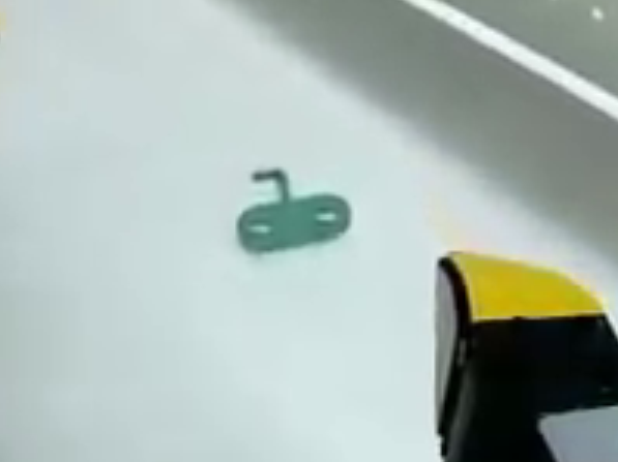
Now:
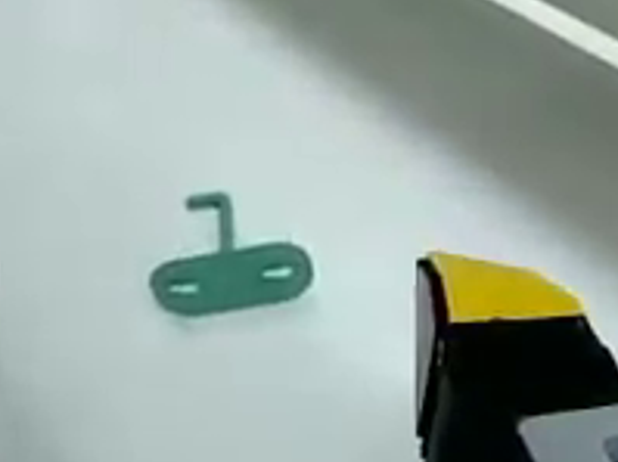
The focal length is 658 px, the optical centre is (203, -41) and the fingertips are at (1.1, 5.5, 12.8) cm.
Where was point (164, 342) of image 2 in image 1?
[242, 272]
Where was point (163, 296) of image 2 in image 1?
[244, 235]
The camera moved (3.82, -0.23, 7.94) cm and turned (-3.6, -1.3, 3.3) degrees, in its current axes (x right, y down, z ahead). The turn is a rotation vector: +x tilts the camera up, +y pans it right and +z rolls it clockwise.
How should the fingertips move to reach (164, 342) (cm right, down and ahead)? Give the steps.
Match in image 1: (242, 272)
Lens distortion: too large to triangulate
Depth ≈ 16.3 cm
Right of the camera ≈ -1.1 cm
Down from the camera ≈ 10.8 cm
From the fingertips = (right, down, depth) - fingertips = (-1.1, 10.8, 16.3) - (1.1, 5.5, 12.8) = (-2.2, 5.3, 3.5) cm
If I closed now, would that point be between the fingertips? no
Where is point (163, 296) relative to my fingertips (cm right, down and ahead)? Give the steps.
Match in image 1: (244, 235)
Lens distortion: too large to triangulate
Depth ≈ 16.3 cm
Right of the camera ≈ -1.1 cm
Down from the camera ≈ 9.2 cm
From the fingertips = (right, down, depth) - fingertips = (-1.1, 9.2, 16.3) - (1.1, 5.5, 12.8) = (-2.2, 3.7, 3.5) cm
If I closed now, would that point be between the fingertips? no
